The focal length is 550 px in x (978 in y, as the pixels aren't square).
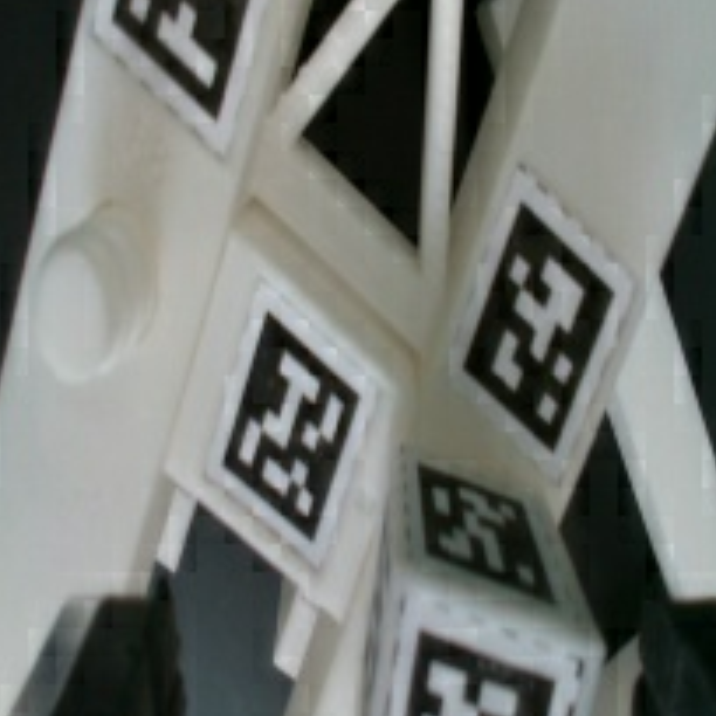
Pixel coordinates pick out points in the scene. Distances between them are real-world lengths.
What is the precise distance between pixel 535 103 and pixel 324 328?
0.043m

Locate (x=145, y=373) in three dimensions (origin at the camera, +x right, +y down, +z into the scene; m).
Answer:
(-0.039, 0.002, 0.104)

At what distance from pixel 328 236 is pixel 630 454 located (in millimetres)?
125

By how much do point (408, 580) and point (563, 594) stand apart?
0.083ft

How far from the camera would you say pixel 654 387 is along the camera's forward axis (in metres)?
0.172

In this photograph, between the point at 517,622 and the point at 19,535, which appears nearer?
the point at 517,622

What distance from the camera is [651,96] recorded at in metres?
0.093

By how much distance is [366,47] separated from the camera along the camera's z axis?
188 millimetres

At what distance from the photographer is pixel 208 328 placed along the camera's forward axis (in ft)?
0.336

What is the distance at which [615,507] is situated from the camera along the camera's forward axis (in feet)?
0.694

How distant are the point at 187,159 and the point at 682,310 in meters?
0.179

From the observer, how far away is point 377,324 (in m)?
0.108

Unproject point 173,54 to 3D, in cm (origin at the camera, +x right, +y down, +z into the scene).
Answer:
(-3.1, -2.9, 9.5)

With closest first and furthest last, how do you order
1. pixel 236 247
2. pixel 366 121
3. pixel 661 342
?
pixel 236 247, pixel 661 342, pixel 366 121

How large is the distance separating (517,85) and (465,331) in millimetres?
27

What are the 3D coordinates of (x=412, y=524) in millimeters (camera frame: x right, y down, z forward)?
(8, 15, 86)

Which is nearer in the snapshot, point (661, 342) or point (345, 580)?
point (345, 580)

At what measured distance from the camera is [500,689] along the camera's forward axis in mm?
79

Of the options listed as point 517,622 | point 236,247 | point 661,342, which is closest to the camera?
point 517,622

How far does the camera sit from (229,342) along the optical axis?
10.3 cm

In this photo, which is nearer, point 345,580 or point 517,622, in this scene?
point 517,622

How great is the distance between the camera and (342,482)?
10.7cm

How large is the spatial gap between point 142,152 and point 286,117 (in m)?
0.025
